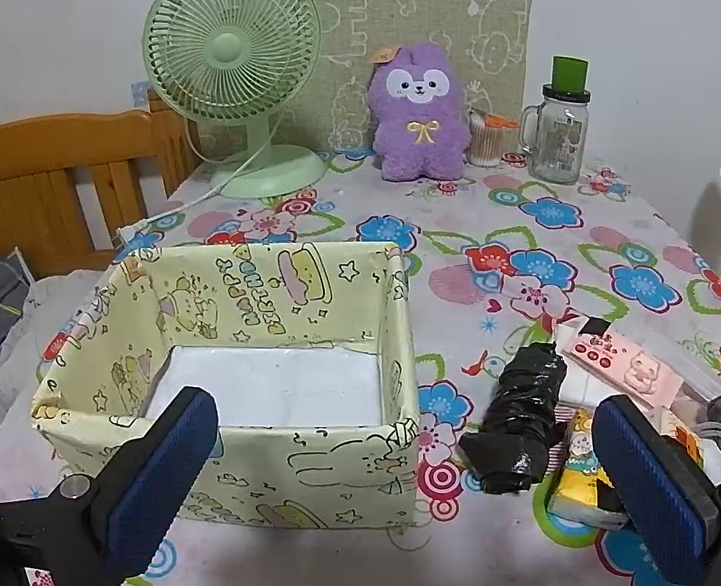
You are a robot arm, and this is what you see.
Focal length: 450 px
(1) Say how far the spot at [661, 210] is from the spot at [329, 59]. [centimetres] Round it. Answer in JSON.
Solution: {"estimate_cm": 72}
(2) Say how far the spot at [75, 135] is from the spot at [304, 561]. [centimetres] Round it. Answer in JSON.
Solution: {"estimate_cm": 82}
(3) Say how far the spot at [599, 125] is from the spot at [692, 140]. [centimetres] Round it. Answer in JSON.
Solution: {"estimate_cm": 23}
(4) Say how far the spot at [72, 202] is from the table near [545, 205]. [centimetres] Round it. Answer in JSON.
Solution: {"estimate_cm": 88}
